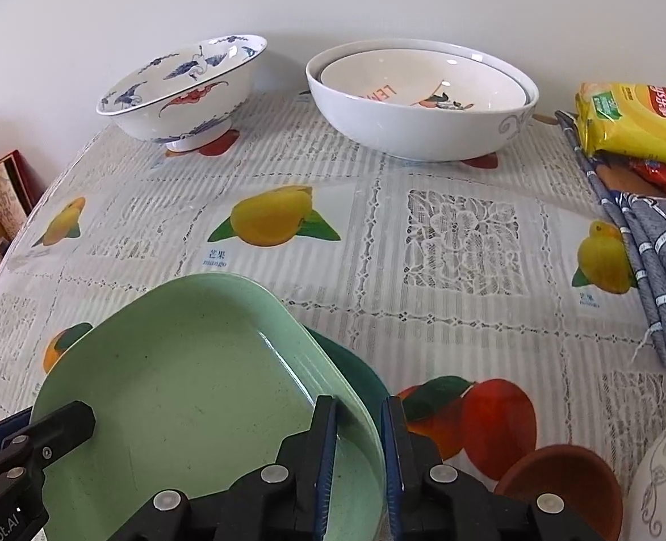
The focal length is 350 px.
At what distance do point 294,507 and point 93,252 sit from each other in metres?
0.28

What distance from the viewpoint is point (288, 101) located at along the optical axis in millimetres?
364

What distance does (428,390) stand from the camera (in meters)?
0.16

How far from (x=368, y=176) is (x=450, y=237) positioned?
80mm

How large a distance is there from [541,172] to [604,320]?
0.493ft

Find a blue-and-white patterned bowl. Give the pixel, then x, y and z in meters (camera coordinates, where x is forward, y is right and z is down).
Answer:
(182,91), at (0.234, -0.119, -0.145)

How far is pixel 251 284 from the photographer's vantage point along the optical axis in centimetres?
15.3

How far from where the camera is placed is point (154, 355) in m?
0.16

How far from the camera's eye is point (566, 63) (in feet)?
0.97

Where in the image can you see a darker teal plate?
[352,366]

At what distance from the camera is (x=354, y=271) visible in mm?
210

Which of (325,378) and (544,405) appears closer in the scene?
(325,378)

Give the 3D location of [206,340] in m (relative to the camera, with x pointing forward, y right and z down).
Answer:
(0.163, -0.063, 0.033)

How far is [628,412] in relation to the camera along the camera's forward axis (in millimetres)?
137

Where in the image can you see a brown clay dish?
[562, 482]

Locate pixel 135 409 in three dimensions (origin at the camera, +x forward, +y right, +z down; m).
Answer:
(0.143, -0.099, 0.064)

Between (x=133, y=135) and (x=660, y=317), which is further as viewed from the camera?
(x=133, y=135)

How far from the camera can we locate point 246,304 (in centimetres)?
15.9

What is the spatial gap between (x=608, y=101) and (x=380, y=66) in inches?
9.19

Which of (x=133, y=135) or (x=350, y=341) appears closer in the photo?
(x=350, y=341)

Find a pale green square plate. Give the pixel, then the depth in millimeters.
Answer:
(193, 386), 151 millimeters
